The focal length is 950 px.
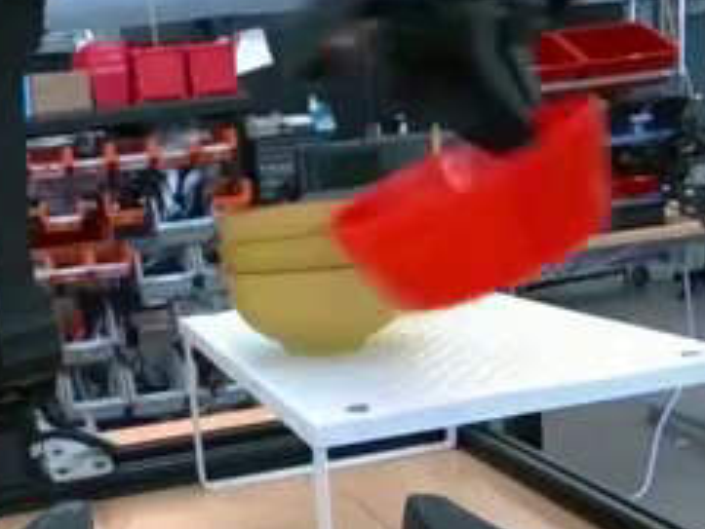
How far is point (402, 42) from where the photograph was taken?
1.452ft

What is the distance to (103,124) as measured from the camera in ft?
7.989

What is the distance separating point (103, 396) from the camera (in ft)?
8.674

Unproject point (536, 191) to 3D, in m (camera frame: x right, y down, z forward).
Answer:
(0.080, -0.032, 0.463)

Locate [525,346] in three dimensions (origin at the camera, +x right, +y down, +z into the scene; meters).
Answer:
(0.092, 0.047, 0.553)

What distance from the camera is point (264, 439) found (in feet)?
2.663

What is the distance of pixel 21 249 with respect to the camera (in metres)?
0.672

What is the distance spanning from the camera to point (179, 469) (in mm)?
758

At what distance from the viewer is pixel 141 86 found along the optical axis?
2.526 metres

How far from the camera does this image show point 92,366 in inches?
103.73

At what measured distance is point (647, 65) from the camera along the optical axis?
5.077 metres

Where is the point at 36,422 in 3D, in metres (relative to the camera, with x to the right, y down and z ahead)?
(-0.254, 0.126, 0.722)

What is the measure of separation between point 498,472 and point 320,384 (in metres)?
0.306

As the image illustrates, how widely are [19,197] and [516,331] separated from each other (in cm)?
35.6
